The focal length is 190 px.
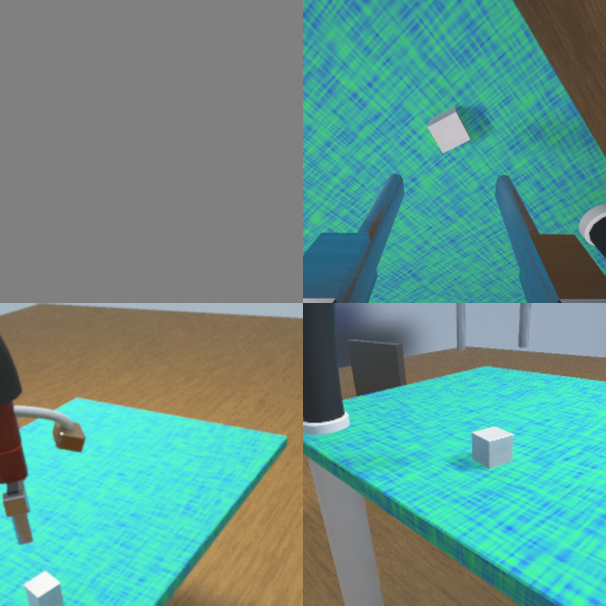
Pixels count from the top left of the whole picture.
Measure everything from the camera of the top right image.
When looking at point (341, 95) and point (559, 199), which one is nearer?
point (341, 95)

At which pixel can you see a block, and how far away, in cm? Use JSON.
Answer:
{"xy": [449, 129], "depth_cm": 23.7}

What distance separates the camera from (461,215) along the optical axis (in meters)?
0.346

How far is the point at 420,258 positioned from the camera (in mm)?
387

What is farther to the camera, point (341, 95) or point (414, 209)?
point (414, 209)

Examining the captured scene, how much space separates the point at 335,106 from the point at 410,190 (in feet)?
0.553

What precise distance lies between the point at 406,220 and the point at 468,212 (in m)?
0.114

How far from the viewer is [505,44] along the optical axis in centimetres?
23.7

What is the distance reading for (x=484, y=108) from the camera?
26.9 centimetres

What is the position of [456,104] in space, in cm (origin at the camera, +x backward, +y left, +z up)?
(-26.5, -0.3, 6.7)

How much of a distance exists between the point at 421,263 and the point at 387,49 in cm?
39.5

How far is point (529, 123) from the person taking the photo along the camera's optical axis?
0.280 metres

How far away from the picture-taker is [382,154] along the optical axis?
0.957 feet

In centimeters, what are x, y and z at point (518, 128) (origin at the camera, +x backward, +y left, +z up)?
(-28.3, -9.6, 3.4)

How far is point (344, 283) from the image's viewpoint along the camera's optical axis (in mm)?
63

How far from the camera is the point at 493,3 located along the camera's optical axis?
220 mm

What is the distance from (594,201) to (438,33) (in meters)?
0.377
